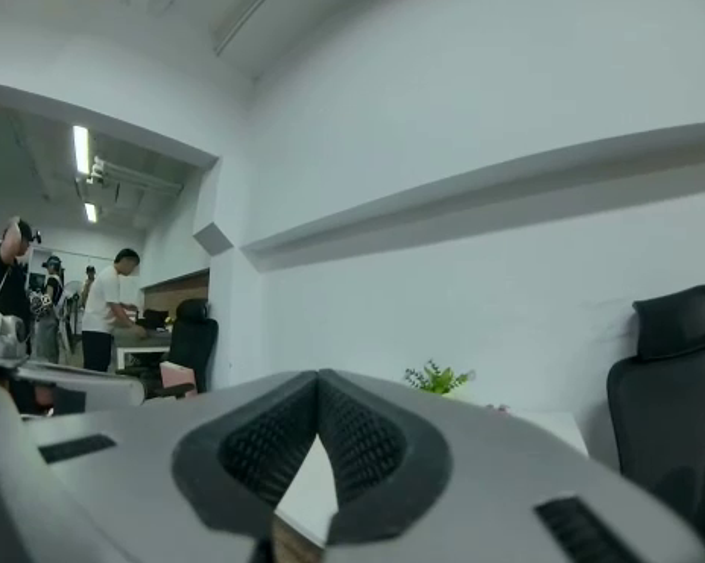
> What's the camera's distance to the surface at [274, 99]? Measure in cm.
about 131.2 cm
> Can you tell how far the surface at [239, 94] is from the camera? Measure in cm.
about 143.0 cm
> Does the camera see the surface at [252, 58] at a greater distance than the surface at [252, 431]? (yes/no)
yes
